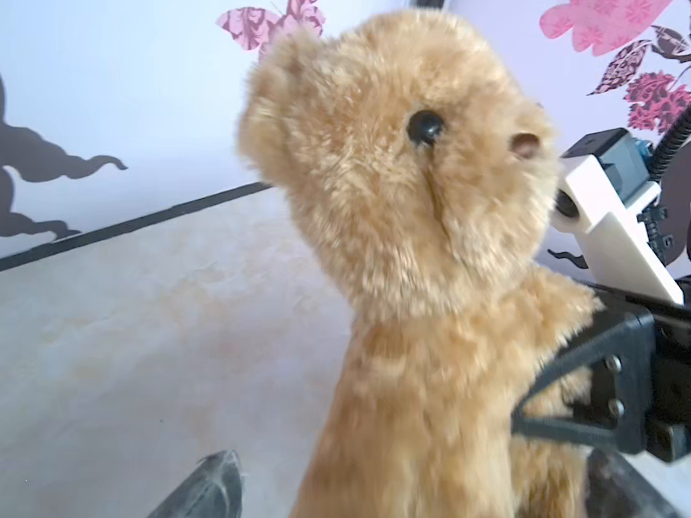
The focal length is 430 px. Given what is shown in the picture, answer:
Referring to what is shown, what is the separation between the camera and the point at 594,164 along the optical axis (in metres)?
0.176

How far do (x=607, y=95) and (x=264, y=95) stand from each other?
2.023 ft

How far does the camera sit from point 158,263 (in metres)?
0.505

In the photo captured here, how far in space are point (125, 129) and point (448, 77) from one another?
0.475 m

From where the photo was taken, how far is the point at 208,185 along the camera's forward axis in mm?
625

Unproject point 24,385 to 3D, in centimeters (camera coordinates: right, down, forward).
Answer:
(-25.1, 9.2, 38.7)

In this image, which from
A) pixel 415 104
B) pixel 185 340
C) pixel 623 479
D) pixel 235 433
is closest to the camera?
pixel 623 479

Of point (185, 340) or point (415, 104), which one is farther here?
point (185, 340)

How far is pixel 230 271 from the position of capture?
518 mm

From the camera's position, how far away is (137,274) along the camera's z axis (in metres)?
0.487

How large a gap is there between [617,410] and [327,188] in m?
0.159

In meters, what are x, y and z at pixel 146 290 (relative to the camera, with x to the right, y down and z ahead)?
(-0.199, 0.029, 0.476)

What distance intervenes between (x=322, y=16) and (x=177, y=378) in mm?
489

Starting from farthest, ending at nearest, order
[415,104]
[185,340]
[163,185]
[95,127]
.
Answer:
[163,185] > [95,127] > [185,340] > [415,104]

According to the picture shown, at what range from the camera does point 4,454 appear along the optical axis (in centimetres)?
35.0

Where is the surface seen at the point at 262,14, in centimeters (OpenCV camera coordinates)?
(-10.3, -29.5, 55.0)

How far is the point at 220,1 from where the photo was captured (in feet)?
1.661

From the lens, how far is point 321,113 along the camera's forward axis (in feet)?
0.467

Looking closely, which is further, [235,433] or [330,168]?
[235,433]

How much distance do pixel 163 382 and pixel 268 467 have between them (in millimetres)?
119

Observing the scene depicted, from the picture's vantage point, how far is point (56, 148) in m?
0.478

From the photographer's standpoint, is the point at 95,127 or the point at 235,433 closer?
the point at 235,433

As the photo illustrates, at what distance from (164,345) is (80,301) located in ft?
0.304
